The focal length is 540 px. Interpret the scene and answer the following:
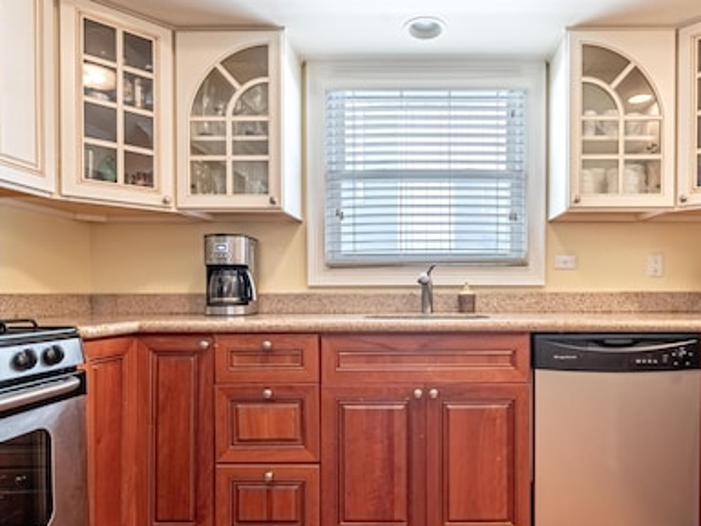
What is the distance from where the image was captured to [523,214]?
253cm

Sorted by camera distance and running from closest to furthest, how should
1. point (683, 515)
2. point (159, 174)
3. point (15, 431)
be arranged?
point (15, 431) < point (683, 515) < point (159, 174)

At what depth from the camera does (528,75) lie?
2.54 m

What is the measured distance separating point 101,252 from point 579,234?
2.25m

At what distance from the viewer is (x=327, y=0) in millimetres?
2115

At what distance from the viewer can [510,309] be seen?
8.15ft

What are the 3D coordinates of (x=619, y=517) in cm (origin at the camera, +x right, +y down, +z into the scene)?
(97, 92, 180)

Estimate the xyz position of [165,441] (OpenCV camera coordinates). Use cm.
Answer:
(-65, 64, 202)

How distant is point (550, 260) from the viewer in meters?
2.49

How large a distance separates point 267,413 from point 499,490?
0.89 m

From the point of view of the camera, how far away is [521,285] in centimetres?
250

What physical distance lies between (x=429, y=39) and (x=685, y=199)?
1.27 meters

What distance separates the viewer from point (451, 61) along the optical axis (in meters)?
2.59

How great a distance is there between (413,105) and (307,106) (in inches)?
19.9

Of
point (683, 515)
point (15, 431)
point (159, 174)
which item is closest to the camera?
point (15, 431)

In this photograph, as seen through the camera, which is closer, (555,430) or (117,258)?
(555,430)

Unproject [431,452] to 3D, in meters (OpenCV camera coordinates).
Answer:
(0.30, 0.68, 1.91)

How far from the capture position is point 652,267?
240cm

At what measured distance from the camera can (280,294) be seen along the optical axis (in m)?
2.63

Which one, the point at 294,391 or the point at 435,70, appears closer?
the point at 294,391

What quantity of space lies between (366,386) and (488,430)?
0.47 metres

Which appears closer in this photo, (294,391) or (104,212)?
(294,391)

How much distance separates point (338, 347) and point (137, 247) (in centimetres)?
124
